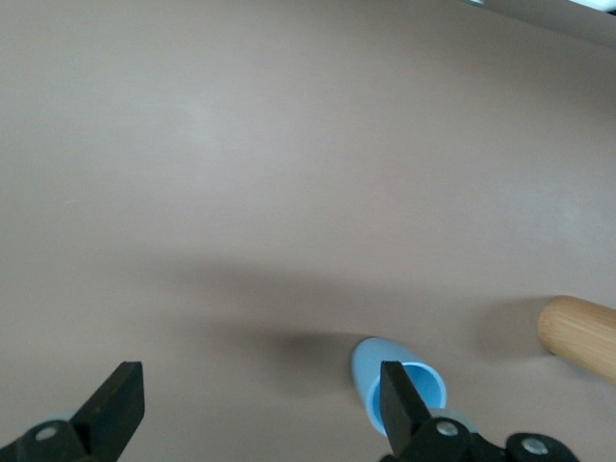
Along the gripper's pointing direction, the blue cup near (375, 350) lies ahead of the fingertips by 28.8 cm.
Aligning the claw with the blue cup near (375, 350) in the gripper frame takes 11.0 cm right and 11.6 cm down.
